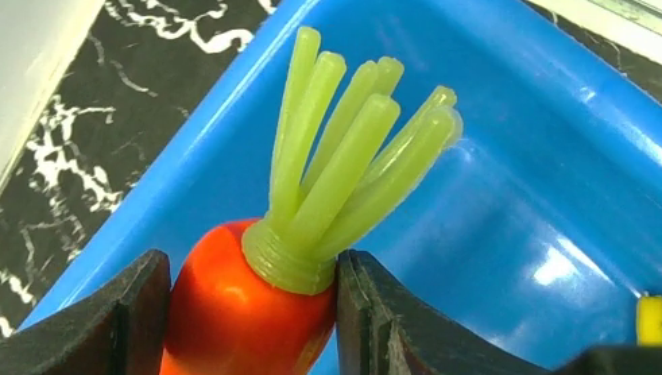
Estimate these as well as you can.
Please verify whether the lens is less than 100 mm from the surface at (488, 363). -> yep
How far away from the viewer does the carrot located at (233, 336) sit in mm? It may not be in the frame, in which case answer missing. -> 129 mm
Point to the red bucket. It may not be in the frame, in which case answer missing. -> missing
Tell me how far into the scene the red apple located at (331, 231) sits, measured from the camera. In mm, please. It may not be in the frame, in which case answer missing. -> missing
